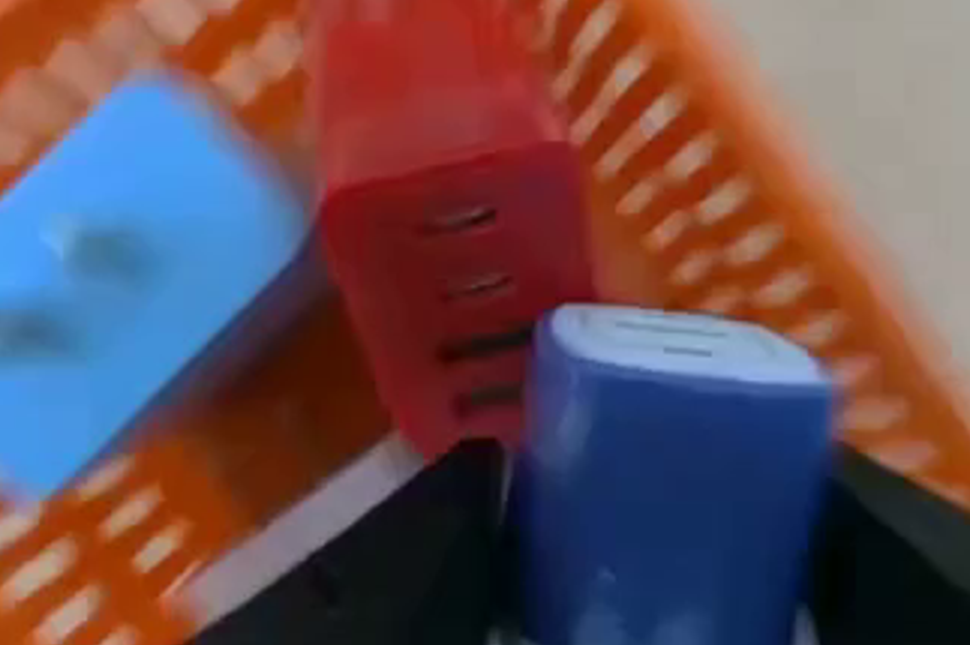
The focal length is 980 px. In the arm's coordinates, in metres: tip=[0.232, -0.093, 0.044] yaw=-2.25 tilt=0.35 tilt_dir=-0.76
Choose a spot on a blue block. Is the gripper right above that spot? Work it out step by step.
Blue block: at (665, 502)
Spot straight below the gripper: (659, 483)
Offset right in the picture ≈ -0.003 m
Offset up in the picture ≈ 0.002 m
Picture right, in the arm's axes = (cos(yaw), sin(yaw)) = (cos(-2.25), sin(-2.25)) = (-0.628, -0.778)
Picture up, in the arm's axes = (-sin(yaw), cos(yaw)) = (0.778, -0.628)
Move = offset right · picture right + offset up · picture up = -0.003 · (-0.628, -0.778) + 0.002 · (0.778, -0.628) = (0.003, 0.001) m
New position = tip + move = (0.232, -0.093) + (0.003, 0.001) = (0.235, -0.092) m
Length of the move = √(0.003² + 0.001²) = 0.003 m
Lined up (within 0.02 m)? 0.003 < 0.02, so yes
